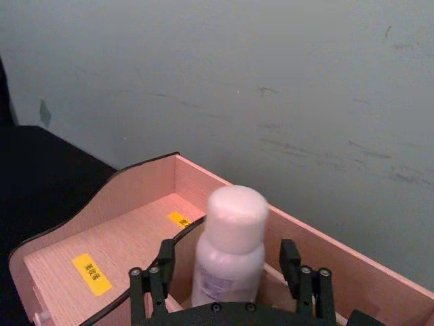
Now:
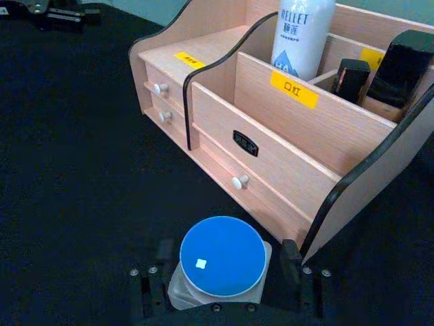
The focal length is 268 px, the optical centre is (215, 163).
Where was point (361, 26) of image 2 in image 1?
[299, 238]
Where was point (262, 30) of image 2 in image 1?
[184, 246]
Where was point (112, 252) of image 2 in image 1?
out of view
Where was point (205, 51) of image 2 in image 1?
[117, 251]
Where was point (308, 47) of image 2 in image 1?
hidden
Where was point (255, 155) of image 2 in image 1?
out of view
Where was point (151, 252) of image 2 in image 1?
out of view
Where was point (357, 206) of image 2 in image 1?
out of view
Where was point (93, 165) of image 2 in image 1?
out of view
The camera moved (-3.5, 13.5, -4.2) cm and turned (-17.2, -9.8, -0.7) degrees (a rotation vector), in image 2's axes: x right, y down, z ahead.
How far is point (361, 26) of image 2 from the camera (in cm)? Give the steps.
In image 1: (299, 238)
Lens distortion: small
Corrected for the turn = (299, 238) rotated by (17.2, 9.8, 0.7) degrees = (348, 159)
Disparity in y = 159 - 26 = 133 px
Pixels from centre = 159 - 163 = -4 px
Depth = (focal length × move down - pixels from centre × move ahead) / disparity = (268 × 13.5 - (-4) × (-4.2)) / 133 = (3618 - 16.8) / 133 = 3601.2 / 133 = 27.1 cm
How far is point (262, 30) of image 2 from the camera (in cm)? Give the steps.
In image 1: (184, 246)
Lens distortion: small
Corrected for the turn = (184, 246) rotated by (17.2, 9.8, 0.7) degrees = (230, 163)
Disparity in y = 163 - 30 = 133 px
Pixels from centre = 163 - 163 = 0 px
Depth = (focal length × move down - pixels from centre × move ahead) / disparity = (268 × 13.5 - 0 × (-4.2)) / 133 = (3618 - 0) / 133 = 3618 / 133 = 27.2 cm
